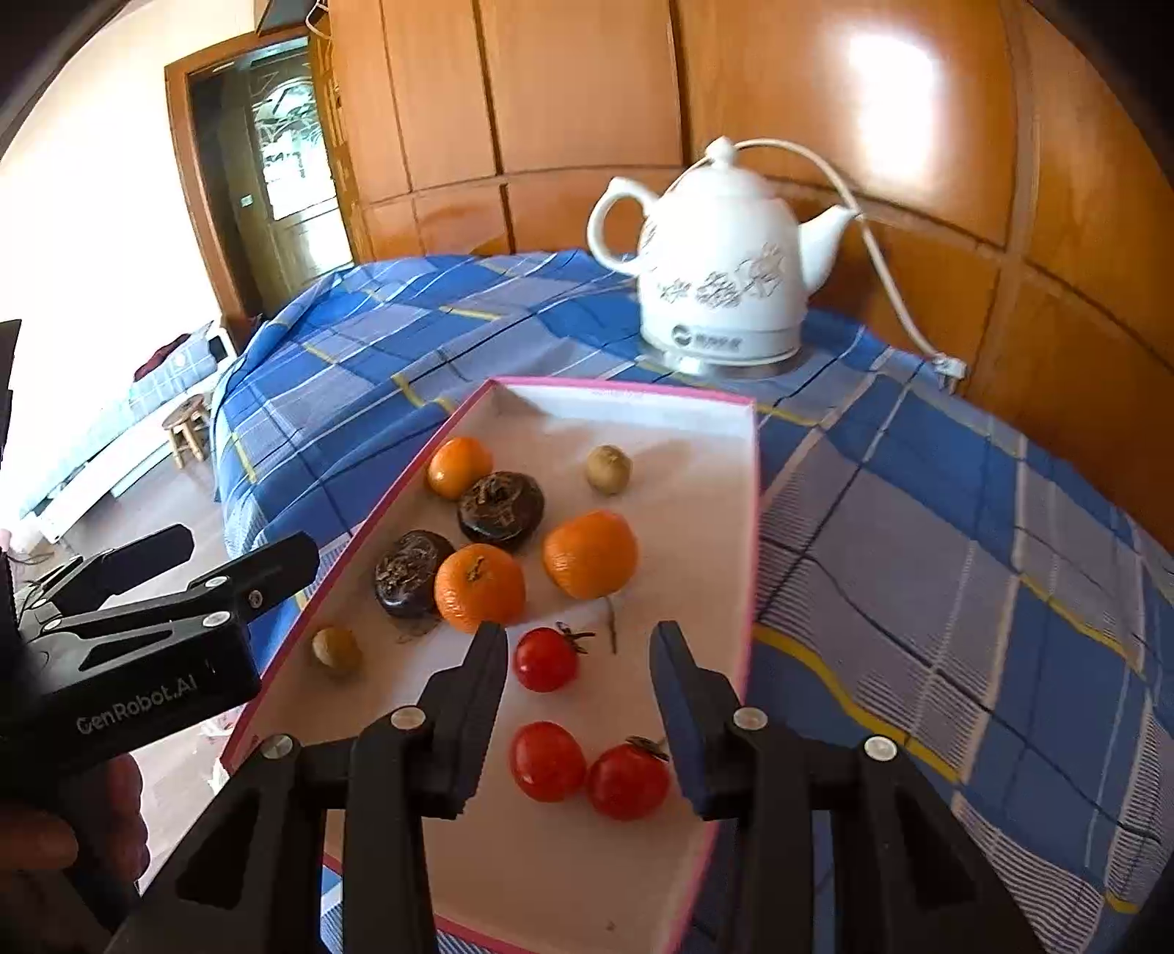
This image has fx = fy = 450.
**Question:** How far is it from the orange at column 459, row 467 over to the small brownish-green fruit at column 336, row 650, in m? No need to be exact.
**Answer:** 0.12 m

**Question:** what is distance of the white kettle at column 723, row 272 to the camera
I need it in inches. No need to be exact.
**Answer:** 11 in

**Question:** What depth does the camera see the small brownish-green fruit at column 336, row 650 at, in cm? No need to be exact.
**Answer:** 17 cm

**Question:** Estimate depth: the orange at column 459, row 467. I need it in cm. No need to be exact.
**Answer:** 25 cm

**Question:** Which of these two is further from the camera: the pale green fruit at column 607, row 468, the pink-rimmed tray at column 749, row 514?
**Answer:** The pale green fruit

